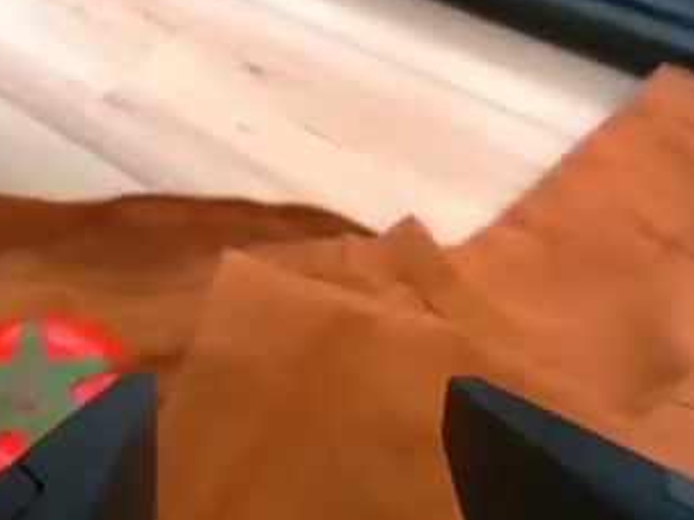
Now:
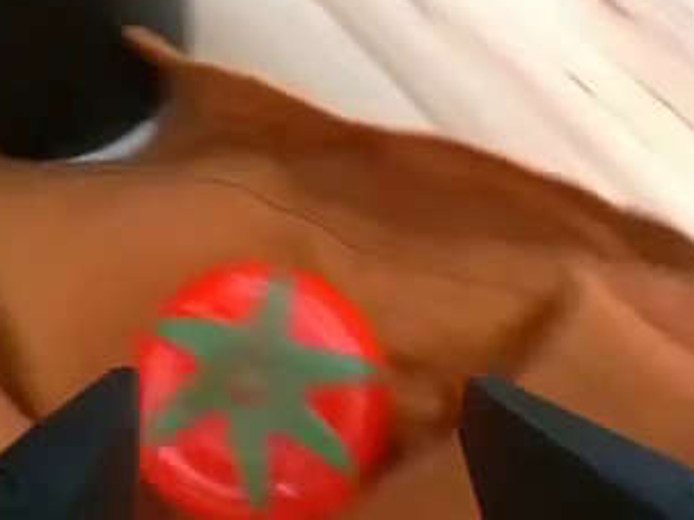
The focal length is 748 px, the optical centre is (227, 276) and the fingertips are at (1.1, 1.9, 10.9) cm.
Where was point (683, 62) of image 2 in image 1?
[313, 96]
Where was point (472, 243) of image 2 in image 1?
[192, 262]
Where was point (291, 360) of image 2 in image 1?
[52, 370]
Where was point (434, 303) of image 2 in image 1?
[172, 312]
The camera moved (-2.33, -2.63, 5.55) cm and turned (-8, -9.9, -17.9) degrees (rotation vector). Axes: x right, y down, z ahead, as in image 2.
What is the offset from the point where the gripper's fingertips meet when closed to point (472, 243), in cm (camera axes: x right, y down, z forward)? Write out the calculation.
Same point in image 1: (192, 262)
Lens distortion: small
With the camera's turn undone = (192, 262) rotated by (8, 9.9, 17.9) degrees = (343, 168)
Disparity in x = 343 - 472 = -129 px
Pixels from centre = 343 - 227 = 116 px
Depth = (focal length * move right - pixels from centre * move ahead) / disparity = (748 * (-2.33) - 116 * 5.55) / (-129) = (-1742.84 - 643.8) / (-129) = -2386.64 / (-129) = 18.5 cm
Right of the camera = (x - centre x) * depth / focal length = (472 - 227) * 18.5 / 748 = 6.1 cm
Down from the camera = (y - centre y) * depth / focal length = (243 - 276) * 18.5 / 748 = -0.8 cm
From the fingertips = (right, down, depth) - fingertips = (6.1, -0.8, 18.5) - (1.1, 1.9, 10.9) = (5.0, -2.7, 7.6) cm
If I closed now, would that point be between the fingertips? no
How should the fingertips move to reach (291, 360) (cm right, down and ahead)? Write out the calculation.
Same point in image 1: (52, 370)
Lens distortion: small
With the camera's turn undone = (52, 370) rotated by (8, 9.9, 17.9) degrees = (179, 229)
Disparity in y = 229 - 360 = -131 px
Pixels from centre = 229 - 276 = -47 px
Depth = (focal length * move down - pixels from centre * move ahead) / disparity = (748 * (-2.63) - (-47) * 5.55) / (-131) = (-1967.24 - (-260.85)) / (-131) = -1706.39 / (-131) = 13.0 cm
Right of the camera = (x - centre x) * depth / focal length = (291 - 227) * 13.0 / 748 = 1.1 cm
Down from the camera = (y - centre y) * depth / focal length = (360 - 276) * 13.0 / 748 = 1.5 cm
From the fingertips = (right, down, depth) - fingertips = (1.1, 1.5, 13.0) - (1.1, 1.9, 10.9) = (0.0, -0.4, 2.1) cm
If I closed now, would that point be between the fingertips? no
